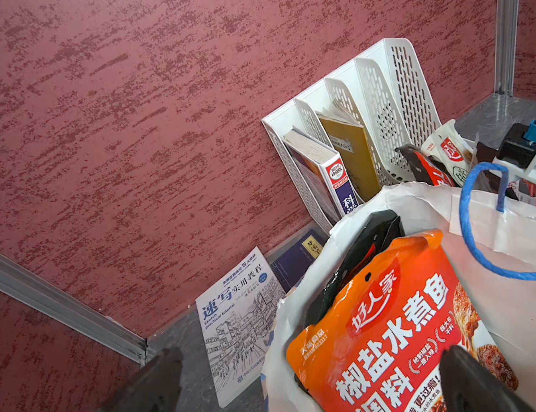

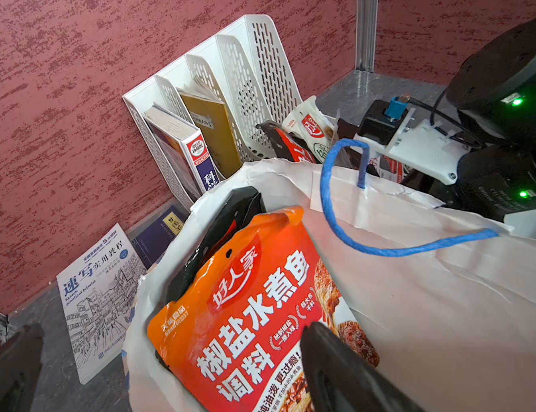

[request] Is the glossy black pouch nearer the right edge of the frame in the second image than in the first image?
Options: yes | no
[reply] no
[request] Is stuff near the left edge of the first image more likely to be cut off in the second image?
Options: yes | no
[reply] yes
